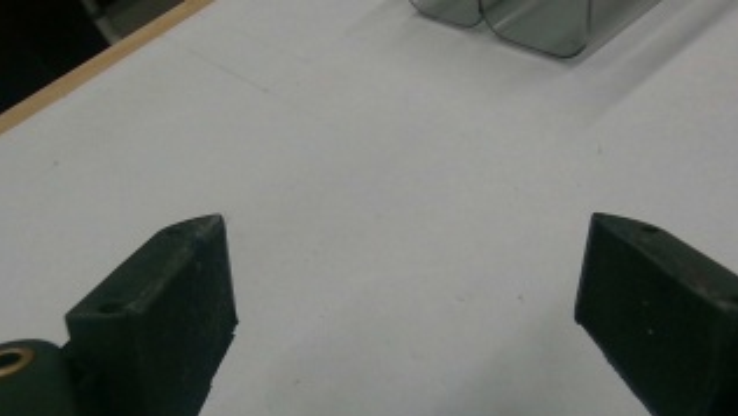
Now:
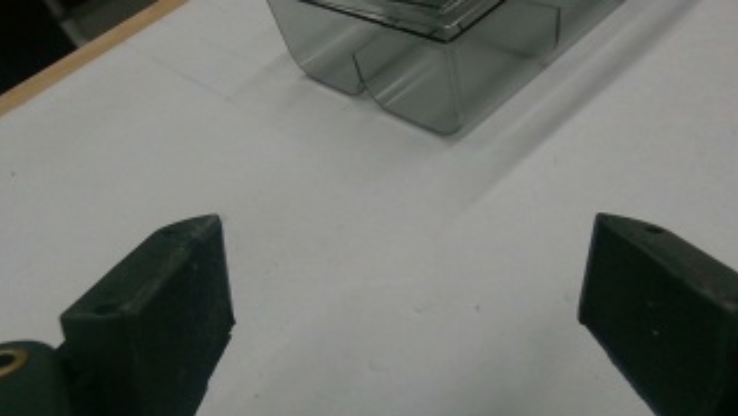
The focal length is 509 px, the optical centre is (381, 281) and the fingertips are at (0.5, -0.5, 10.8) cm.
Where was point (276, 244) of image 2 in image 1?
[314, 232]
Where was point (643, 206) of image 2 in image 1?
[694, 196]
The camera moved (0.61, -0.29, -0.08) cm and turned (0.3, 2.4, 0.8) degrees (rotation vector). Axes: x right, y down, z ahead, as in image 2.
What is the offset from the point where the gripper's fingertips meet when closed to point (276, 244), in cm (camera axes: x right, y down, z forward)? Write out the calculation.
In image 1: (314, 232)
Lens distortion: small
Without the rotation = (314, 232) rotated by (-0.3, -2.4, -0.8) degrees = (292, 235)
Shift in x = 292 - 276 = 16 px
Pixels from centre = 292 - 381 = -89 px
Depth = (focal length · move right - pixels from centre · move ahead) / shift = (509 · 0.61 - (-89) · (-0.08)) / 16 = (310.49 - 7.12) / 16 = 303.37 / 16 = 19.0 cm
Right of the camera = (x - centre x) · depth / focal length = (276 - 381) · 19.0 / 509 = -3.9 cm
Down from the camera = (y - centre y) · depth / focal length = (244 - 281) · 19.0 / 509 = -1.4 cm
Offset = (right, down, depth) - fingertips = (-3.9, -1.4, 19.0) - (0.5, -0.5, 10.8) = (-4.4, -0.9, 8.2) cm
Between the fingers? no
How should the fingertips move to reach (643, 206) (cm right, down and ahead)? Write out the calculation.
In image 1: (694, 196)
Lens distortion: small
Without the rotation = (694, 196) rotated by (-0.3, -2.4, -0.8) degrees = (664, 197)
Shift in x = 664 - 643 = 21 px
Pixels from centre = 664 - 381 = 283 px
Depth = (focal length · move right - pixels from centre · move ahead) / shift = (509 · 0.61 - 283 · (-0.08)) / 21 = (310.49 - (-22.64)) / 21 = 333.13 / 21 = 15.9 cm
Right of the camera = (x - centre x) · depth / focal length = (643 - 381) · 15.9 / 509 = 8.2 cm
Down from the camera = (y - centre y) · depth / focal length = (206 - 281) · 15.9 / 509 = -2.3 cm
Offset = (right, down, depth) - fingertips = (8.2, -2.3, 15.9) - (0.5, -0.5, 10.8) = (7.7, -1.8, 5.1) cm
Between the fingers? no
